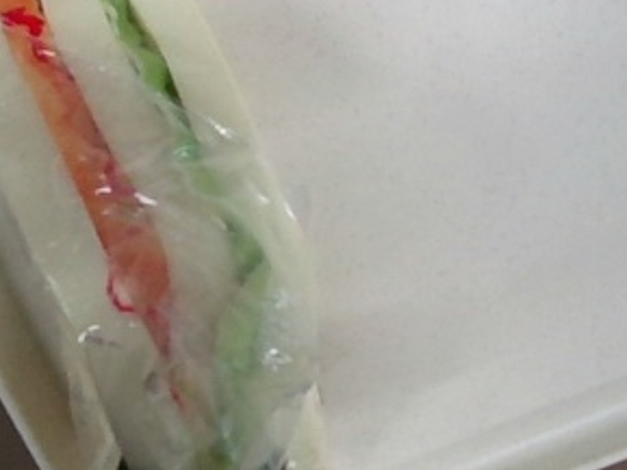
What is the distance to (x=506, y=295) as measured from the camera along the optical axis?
0.784 feet

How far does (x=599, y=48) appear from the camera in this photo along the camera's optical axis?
0.215 meters

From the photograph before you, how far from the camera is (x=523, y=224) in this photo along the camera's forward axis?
0.231 m

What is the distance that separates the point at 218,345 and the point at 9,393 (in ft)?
0.350

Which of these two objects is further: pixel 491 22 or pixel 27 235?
pixel 491 22

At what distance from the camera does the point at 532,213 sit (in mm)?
231

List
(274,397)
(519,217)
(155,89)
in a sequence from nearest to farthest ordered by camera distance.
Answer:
(274,397) < (155,89) < (519,217)

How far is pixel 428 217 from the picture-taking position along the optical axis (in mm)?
226

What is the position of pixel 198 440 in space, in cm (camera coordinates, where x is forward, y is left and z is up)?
(13.5, 1.8, -3.2)

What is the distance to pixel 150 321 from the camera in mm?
141

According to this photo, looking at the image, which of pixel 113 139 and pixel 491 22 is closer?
pixel 113 139

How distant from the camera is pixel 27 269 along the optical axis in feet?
0.692

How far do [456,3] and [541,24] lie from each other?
2.4 centimetres

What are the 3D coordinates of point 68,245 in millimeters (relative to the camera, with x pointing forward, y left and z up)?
(149, 43, -2)

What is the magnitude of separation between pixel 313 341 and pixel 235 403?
17 millimetres

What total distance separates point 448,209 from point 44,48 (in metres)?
0.112

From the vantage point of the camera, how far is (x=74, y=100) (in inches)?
6.26
